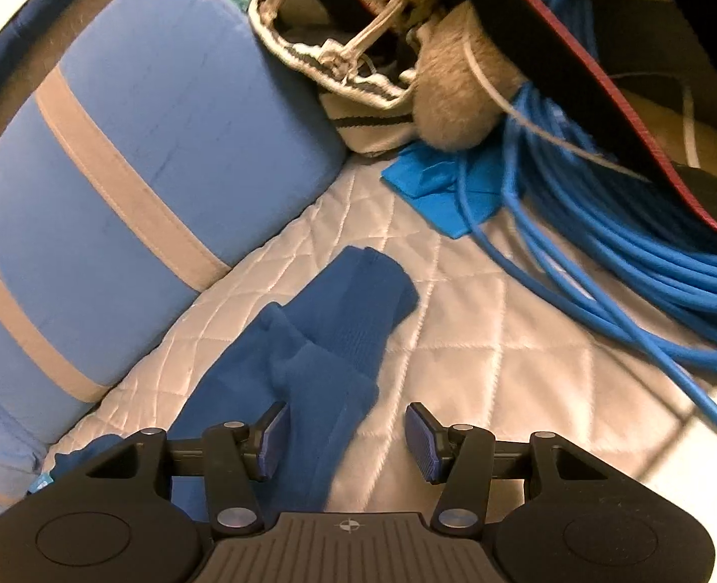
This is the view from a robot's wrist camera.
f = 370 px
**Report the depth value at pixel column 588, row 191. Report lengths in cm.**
About 16 cm from the camera.

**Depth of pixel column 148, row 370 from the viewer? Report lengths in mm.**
Around 314 mm.

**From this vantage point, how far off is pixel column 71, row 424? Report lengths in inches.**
I'd estimate 14 in.

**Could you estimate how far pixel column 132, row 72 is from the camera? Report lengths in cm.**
Depth: 26 cm.

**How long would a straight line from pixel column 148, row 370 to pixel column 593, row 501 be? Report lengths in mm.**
About 360 mm apart.

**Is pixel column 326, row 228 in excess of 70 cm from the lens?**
no

